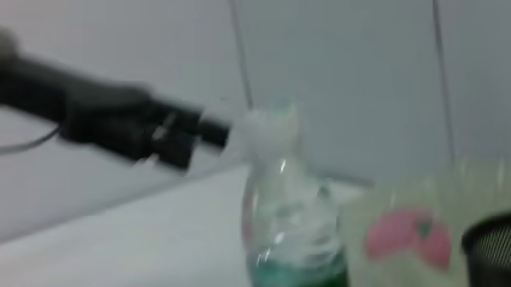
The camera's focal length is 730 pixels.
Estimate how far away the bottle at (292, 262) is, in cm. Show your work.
Physical size ≈ 5.6 cm
Edges: (248, 269), (343, 254)
Size in the image = √((343 − 248)² + (269 − 254)²) = 96 px
Distance from the camera = focal length × physical size / size in the image = 730 × 5.6 / 96 = 42.6 cm
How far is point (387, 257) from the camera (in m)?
0.501
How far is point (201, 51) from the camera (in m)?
0.978
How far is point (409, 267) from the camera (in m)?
0.497
